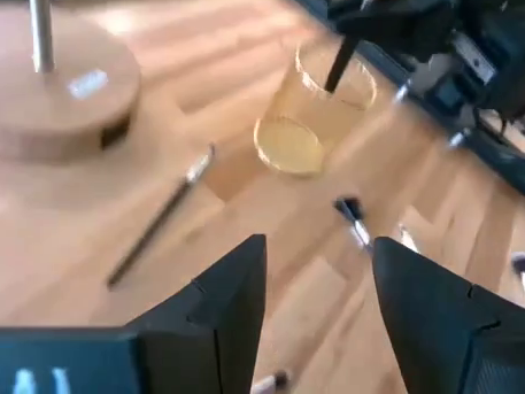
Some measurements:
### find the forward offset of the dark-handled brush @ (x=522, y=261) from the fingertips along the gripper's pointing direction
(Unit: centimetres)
29.7 cm in the pointing direction.

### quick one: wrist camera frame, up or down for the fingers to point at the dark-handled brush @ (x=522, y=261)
Head down to aim at the dark-handled brush @ (x=522, y=261).

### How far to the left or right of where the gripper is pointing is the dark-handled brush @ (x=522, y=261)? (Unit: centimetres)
It comes to 26.7 cm to the right.

